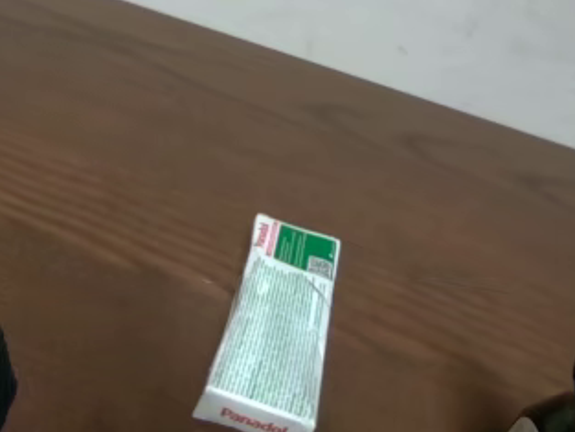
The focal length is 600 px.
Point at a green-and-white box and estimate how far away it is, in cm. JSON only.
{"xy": [261, 396], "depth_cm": 25.1}
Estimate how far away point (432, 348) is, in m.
0.34
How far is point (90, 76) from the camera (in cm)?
48.6
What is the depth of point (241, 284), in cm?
29.6
